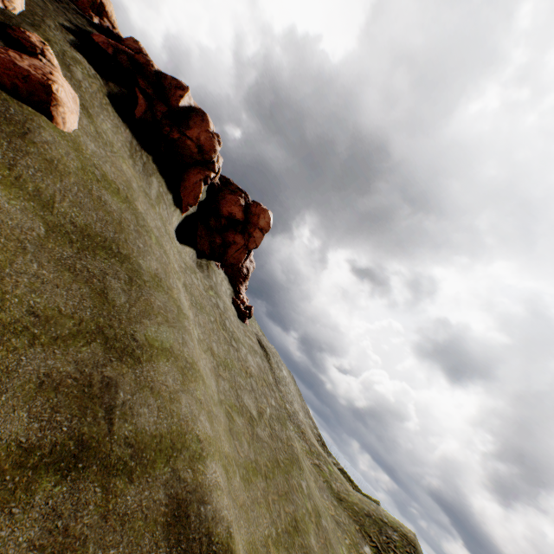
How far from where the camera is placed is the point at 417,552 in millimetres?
31328

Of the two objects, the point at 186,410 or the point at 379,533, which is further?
the point at 379,533

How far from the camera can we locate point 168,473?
27.2 ft

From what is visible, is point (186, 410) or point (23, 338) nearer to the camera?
point (23, 338)

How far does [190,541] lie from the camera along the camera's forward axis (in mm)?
7664

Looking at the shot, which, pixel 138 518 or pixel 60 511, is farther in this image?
pixel 138 518

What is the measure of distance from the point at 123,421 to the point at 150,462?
4.82 ft

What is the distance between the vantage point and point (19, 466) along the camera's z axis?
561cm

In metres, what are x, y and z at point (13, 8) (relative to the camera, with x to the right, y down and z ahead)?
(-10.94, -11.15, 11.49)

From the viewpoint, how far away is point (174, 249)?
1786cm

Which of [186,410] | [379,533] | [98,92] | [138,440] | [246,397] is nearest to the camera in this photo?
[138,440]

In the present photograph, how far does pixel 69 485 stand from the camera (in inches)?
239

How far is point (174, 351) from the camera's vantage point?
11.2 meters

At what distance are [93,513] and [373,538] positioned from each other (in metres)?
35.4

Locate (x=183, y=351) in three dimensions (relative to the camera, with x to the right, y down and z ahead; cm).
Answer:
(-405, 322, 1205)

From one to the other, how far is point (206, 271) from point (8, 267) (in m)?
17.0

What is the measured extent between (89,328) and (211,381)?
26.7 ft

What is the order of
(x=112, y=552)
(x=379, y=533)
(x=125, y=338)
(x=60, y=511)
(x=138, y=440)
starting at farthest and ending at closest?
(x=379, y=533) > (x=125, y=338) > (x=138, y=440) > (x=112, y=552) > (x=60, y=511)

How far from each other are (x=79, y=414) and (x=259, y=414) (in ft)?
49.2

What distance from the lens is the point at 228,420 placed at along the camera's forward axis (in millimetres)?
15547

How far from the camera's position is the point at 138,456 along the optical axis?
769cm

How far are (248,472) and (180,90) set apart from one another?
2446cm

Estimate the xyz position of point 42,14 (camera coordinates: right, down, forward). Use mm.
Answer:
(-11418, -12811, 13508)
